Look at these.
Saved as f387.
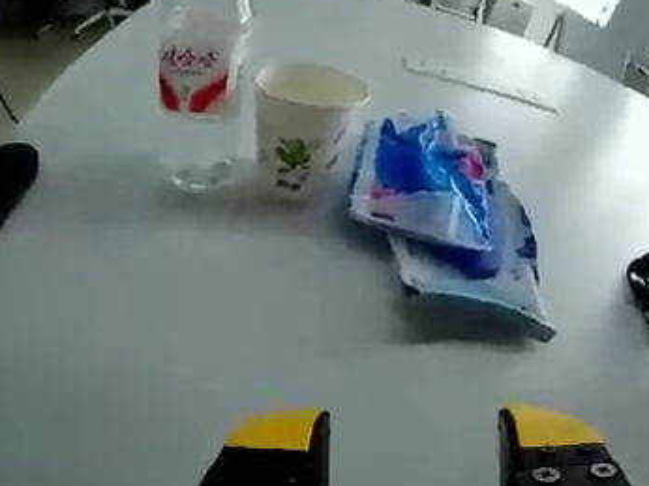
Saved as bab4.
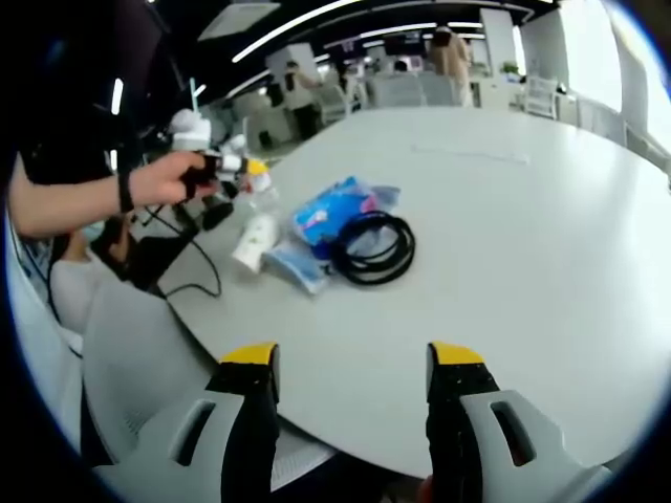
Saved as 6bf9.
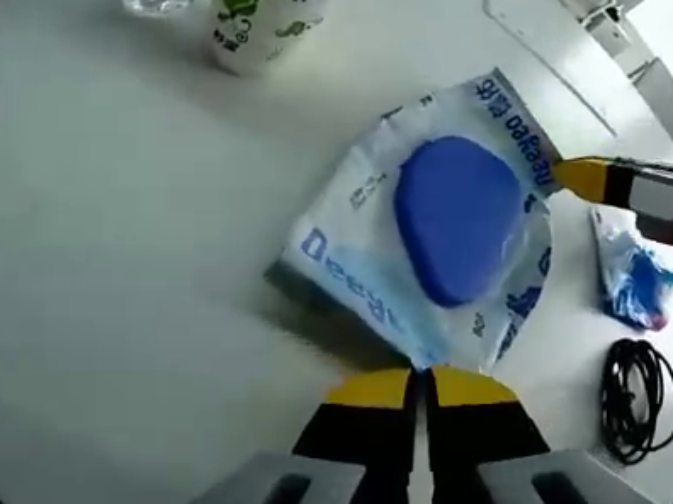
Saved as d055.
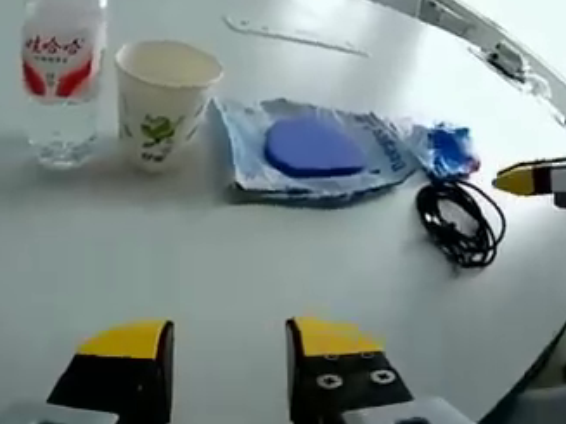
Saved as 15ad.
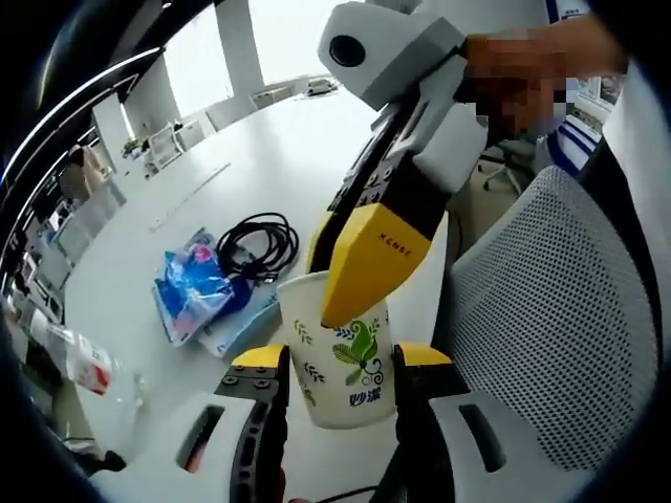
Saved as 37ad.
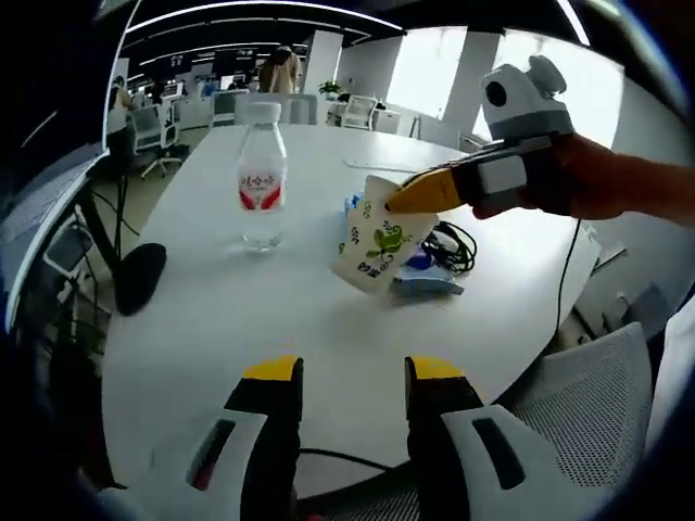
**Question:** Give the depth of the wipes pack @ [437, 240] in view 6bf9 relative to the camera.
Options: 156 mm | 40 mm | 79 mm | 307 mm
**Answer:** 156 mm

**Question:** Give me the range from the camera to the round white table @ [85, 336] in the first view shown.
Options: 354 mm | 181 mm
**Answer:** 181 mm

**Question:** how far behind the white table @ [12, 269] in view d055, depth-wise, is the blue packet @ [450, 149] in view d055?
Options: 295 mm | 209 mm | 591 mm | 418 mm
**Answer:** 295 mm

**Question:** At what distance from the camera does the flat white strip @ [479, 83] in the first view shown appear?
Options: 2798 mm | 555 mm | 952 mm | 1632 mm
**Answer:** 555 mm

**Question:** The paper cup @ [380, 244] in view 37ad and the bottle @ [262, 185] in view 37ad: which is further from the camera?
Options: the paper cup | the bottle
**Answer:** the bottle

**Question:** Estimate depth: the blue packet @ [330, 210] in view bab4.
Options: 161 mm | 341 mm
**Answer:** 341 mm

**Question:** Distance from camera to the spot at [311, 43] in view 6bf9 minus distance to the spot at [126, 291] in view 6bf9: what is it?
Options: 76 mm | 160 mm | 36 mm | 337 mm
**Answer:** 76 mm

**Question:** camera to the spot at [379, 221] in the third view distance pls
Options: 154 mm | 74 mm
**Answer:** 154 mm

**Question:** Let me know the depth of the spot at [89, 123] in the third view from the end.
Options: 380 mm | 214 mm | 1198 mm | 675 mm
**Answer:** 214 mm

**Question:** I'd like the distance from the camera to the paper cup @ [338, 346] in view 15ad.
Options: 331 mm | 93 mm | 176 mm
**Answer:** 93 mm

